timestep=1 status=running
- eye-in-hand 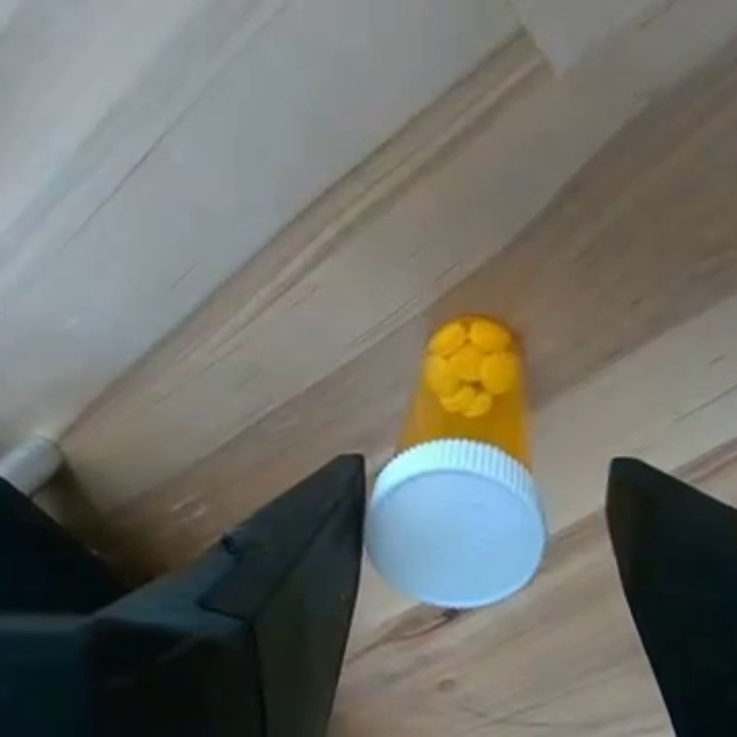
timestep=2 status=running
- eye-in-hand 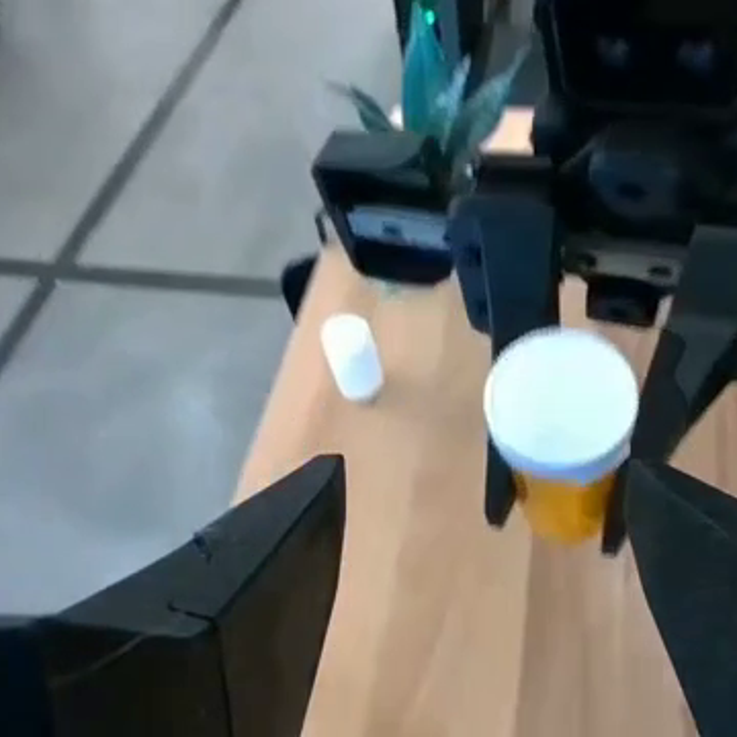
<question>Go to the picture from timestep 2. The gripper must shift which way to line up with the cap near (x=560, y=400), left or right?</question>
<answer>right</answer>
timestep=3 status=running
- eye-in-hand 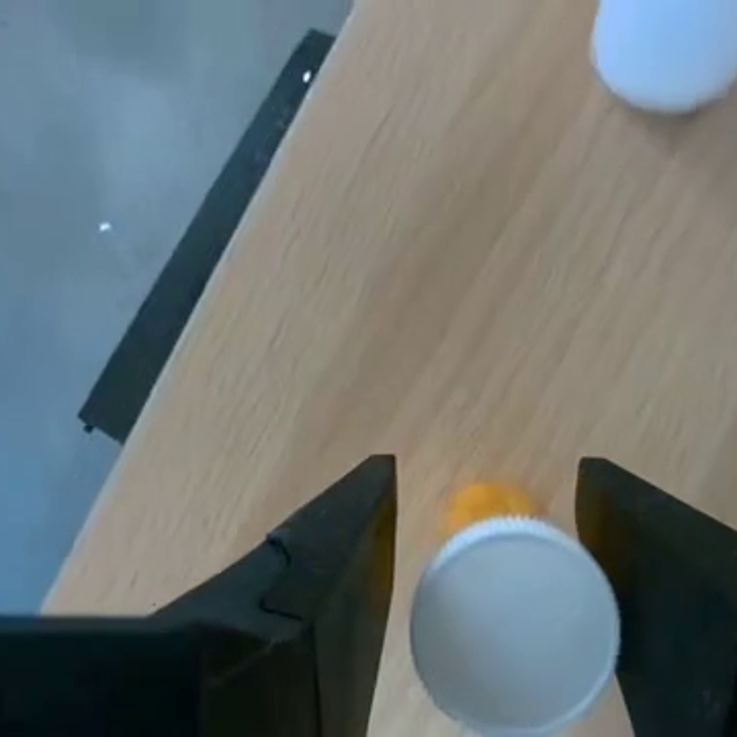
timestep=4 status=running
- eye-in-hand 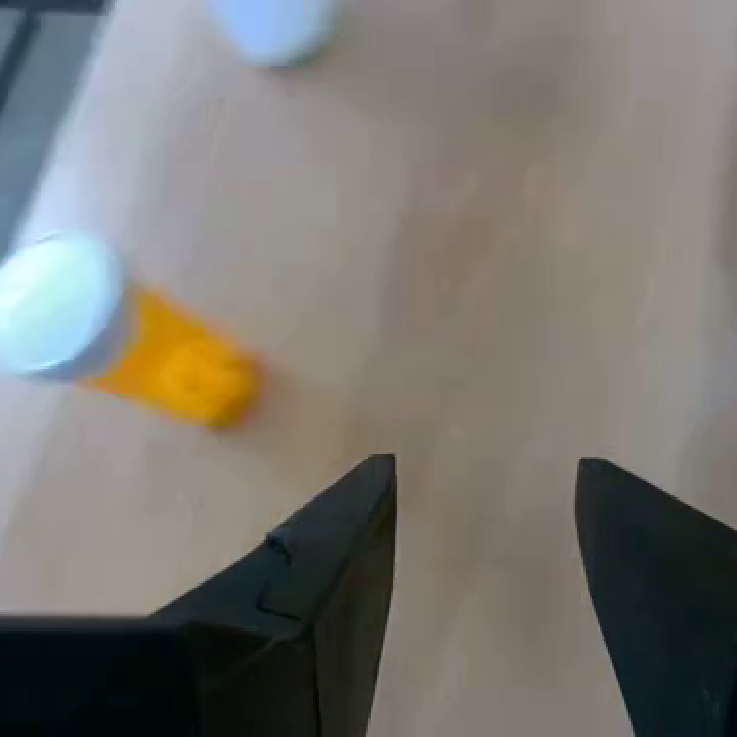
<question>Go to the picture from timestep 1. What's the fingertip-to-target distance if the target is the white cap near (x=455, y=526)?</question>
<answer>0.02 metres</answer>
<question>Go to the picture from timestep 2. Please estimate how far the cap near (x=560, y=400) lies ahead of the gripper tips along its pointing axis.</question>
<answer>0.01 metres</answer>
